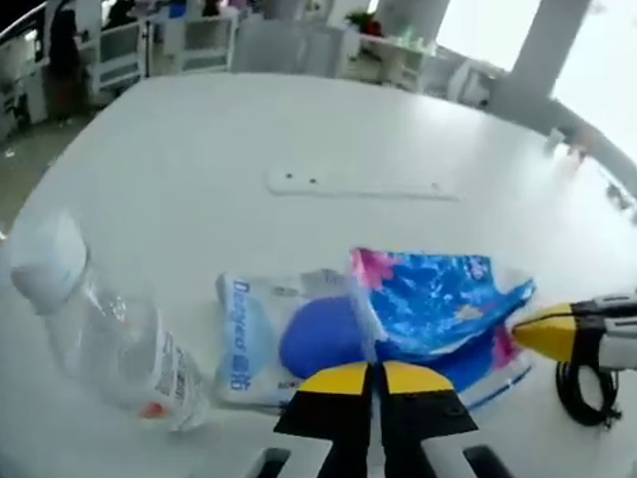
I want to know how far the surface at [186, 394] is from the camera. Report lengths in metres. The depth is 0.137 m.
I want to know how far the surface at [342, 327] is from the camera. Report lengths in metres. The depth is 0.232 m.
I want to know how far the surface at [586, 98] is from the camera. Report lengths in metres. The depth is 1.391 m.
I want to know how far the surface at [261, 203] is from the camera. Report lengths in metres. The depth is 0.350 m.
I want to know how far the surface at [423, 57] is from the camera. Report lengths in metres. The depth is 2.338 m.
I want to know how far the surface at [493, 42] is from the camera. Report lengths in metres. The depth is 2.281 m.
